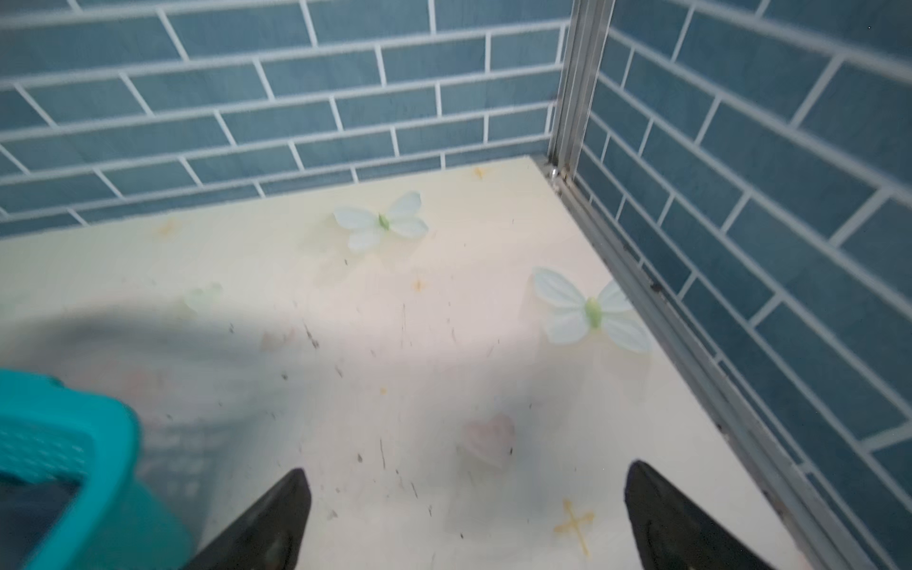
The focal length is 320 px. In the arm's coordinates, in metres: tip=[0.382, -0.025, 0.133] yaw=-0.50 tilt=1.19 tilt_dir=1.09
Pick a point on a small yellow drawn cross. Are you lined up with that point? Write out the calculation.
Small yellow drawn cross: pixel (587, 517)
Going straight down, the gripper lands at: (468, 537)
Error right in the image ~ 0.072 m
Error up in the image ~ 0.008 m
Image right, in the arm's axes = (cos(yaw), sin(yaw)) = (cos(-0.50), sin(-0.50)) = (0.878, -0.479)
Image up, in the arm's axes = (-sin(yaw), cos(yaw)) = (0.479, 0.878)
Move = error right * image right + error up * image up = 0.072 * (0.878, -0.479) + 0.008 * (0.479, 0.878) = (0.067, -0.027) m
Target = tip + move = (0.382, -0.025) + (0.067, -0.027) = (0.449, -0.052) m
Length of the move = sqrt(0.067**2 + (-0.027)**2) = 0.072 m
Lined up (within 0.02 m)? 0.072 >= 0.02, so no
